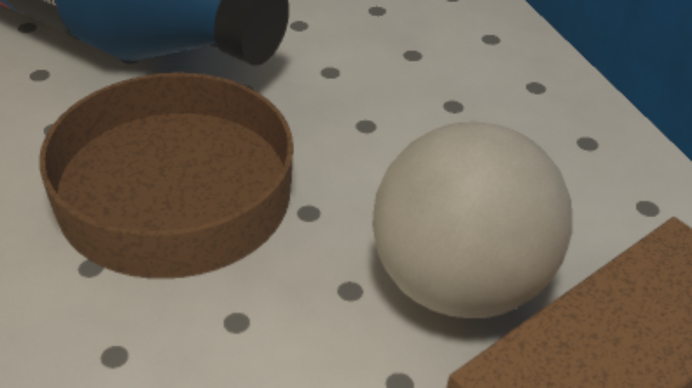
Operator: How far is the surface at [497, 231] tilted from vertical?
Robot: 40 deg
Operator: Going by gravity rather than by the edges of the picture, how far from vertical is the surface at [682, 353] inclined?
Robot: 90 deg
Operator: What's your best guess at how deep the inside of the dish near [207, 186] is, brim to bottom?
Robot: 17 mm
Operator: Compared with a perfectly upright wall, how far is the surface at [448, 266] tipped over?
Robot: 14 deg
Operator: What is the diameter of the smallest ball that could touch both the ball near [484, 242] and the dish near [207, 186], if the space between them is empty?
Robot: 34 mm
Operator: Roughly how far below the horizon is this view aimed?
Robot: 43 deg
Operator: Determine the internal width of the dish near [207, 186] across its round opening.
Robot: 82 mm
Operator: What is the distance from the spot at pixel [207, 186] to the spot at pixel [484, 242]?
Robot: 114 mm
